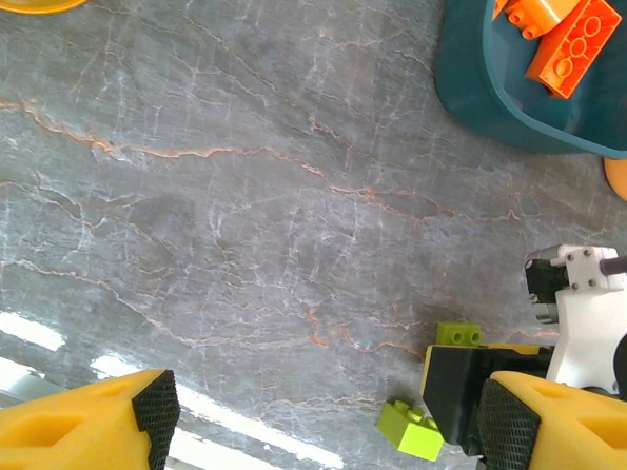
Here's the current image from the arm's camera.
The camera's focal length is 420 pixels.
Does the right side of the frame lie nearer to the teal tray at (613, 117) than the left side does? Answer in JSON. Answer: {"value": "yes"}
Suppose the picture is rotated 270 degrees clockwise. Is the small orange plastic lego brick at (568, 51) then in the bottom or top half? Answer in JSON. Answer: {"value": "top"}
